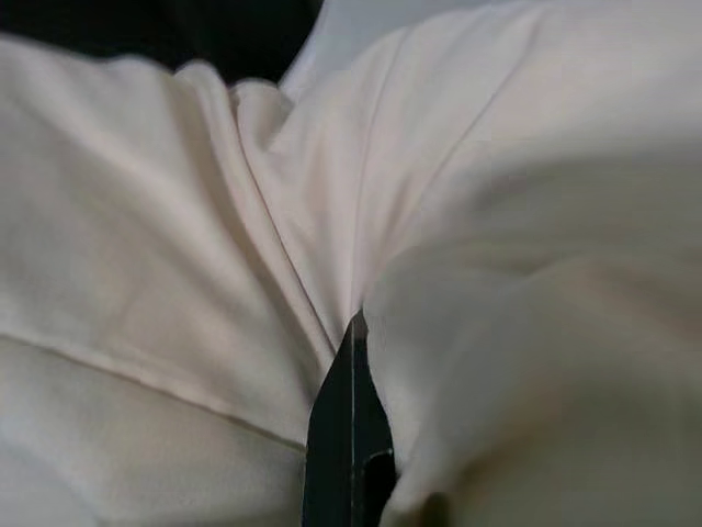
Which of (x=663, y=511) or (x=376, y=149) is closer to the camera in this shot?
(x=663, y=511)

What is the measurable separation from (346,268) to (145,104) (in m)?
0.067

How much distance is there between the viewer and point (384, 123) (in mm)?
111

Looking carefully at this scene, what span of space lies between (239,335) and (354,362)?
0.096ft

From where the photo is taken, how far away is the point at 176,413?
75 mm

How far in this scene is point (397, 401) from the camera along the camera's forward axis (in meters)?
0.068

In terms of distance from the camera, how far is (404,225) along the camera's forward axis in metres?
0.104

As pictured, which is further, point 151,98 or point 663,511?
point 151,98

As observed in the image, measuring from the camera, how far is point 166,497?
0.226 ft

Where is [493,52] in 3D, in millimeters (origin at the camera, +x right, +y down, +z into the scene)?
(32, -46, 99)

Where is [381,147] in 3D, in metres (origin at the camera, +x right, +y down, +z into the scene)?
(0.008, -0.028, 0.112)

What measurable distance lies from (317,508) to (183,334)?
0.041 meters

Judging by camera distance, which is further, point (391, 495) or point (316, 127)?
point (316, 127)

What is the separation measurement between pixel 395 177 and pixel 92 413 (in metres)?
0.079

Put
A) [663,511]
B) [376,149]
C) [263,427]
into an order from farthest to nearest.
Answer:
1. [376,149]
2. [263,427]
3. [663,511]

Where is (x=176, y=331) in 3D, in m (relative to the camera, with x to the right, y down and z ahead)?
(-0.034, 0.014, 0.086)

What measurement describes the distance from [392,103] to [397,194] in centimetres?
2.3

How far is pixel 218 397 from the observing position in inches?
3.16

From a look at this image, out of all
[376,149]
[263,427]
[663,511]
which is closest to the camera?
[663,511]

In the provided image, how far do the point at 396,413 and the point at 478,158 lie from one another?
63mm

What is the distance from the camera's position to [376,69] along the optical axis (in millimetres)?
116

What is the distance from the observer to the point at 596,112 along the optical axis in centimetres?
9.0

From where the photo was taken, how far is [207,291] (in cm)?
9.8
